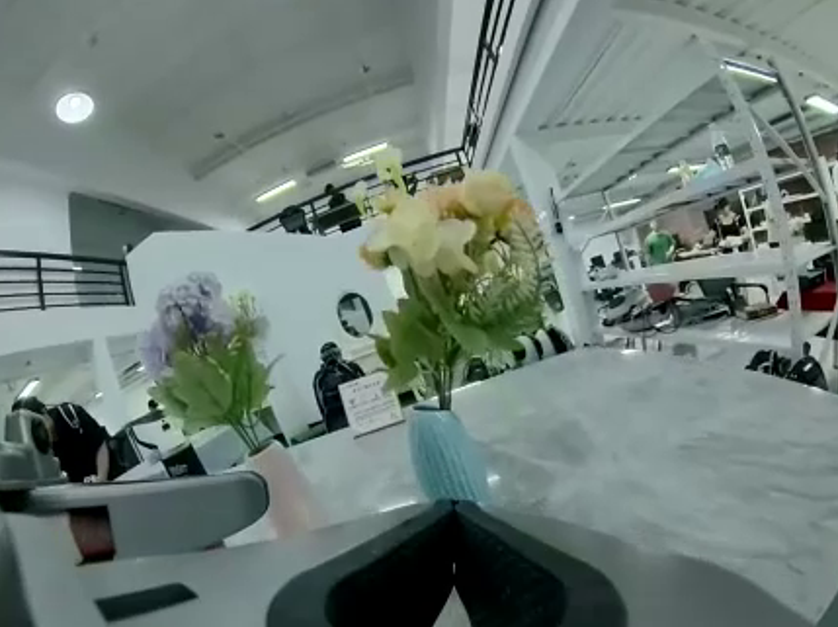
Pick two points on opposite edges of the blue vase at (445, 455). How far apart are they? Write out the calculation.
Real span: about 5.0 cm
Edge pixels: (413, 462), (475, 450)
Span in the image = sqrt((475 - 413)^2 + (462 - 450)^2) = 63 px
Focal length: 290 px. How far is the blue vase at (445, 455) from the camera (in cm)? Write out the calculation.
Distance = focal length * real span / span in the image = 290 * 5.0 / 63 = 23.0 cm
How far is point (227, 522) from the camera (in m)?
0.09
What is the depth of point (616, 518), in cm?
20.0
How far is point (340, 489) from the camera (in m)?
0.40
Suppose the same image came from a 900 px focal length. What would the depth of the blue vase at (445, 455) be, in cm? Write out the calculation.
Distance = focal length * real span / span in the image = 900 * 5.0 / 63 = 71.4 cm
